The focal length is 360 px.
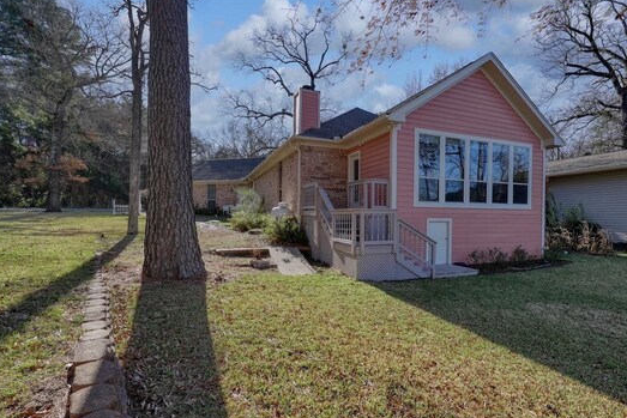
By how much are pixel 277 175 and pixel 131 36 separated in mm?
6595

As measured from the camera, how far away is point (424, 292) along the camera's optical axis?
593 centimetres

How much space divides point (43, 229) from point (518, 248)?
14.5 m

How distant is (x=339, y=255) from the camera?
7765 mm

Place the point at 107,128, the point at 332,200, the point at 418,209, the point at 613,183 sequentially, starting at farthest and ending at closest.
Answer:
the point at 107,128 → the point at 613,183 → the point at 332,200 → the point at 418,209

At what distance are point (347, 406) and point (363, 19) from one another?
4.42 meters

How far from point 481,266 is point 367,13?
21.8 ft

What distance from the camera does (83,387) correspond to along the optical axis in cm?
225

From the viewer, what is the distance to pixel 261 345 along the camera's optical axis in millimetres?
3372

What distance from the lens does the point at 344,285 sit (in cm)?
622

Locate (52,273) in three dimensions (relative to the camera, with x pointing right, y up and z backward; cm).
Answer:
(-388, -98, -559)

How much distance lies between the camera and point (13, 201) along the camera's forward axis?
2707 centimetres

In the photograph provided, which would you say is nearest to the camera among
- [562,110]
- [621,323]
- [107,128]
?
[621,323]

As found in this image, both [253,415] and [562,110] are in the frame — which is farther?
[562,110]

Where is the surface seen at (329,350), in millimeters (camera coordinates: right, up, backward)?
(156, -1339, -3317)

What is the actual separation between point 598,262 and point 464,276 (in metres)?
4.80

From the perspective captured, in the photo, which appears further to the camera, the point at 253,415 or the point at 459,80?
the point at 459,80

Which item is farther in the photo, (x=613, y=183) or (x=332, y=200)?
(x=613, y=183)

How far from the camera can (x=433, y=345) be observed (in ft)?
11.7

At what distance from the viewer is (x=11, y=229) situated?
1165cm

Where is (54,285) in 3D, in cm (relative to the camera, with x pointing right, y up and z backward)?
(-339, -102, -493)

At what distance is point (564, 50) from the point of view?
19.2 meters

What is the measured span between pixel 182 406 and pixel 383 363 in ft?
5.38
